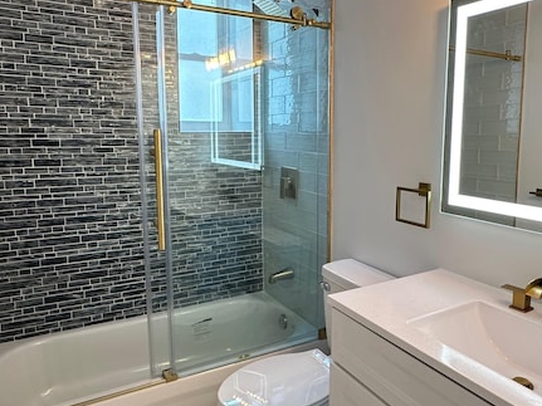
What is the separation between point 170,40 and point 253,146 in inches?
31.7

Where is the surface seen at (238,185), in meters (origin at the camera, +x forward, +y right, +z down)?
(2.74, -0.20, -0.12)

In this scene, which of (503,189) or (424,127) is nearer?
(503,189)

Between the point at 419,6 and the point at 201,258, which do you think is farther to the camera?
the point at 201,258

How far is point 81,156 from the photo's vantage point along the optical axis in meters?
2.60

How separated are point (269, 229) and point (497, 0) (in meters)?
1.92

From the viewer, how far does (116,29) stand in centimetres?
256

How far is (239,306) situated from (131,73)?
1595 millimetres

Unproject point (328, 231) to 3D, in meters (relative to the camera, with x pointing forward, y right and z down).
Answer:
(2.37, 0.34, 0.16)

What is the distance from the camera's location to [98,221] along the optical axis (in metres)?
2.70

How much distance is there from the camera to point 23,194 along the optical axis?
251 centimetres

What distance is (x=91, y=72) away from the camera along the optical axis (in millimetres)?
2545

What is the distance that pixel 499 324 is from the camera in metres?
1.22

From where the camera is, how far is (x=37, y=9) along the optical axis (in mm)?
2384

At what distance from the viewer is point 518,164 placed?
1306 mm

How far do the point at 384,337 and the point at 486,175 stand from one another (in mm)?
708

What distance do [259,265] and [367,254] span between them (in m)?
0.98

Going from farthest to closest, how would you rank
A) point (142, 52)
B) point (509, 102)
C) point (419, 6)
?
1. point (142, 52)
2. point (419, 6)
3. point (509, 102)

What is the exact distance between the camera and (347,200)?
86.4 inches

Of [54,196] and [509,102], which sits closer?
[509,102]

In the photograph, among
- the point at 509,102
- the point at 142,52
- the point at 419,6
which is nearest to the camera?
the point at 509,102

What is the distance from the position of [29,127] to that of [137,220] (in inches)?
31.3

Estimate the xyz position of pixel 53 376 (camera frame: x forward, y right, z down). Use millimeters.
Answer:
(2571, -1223, 982)
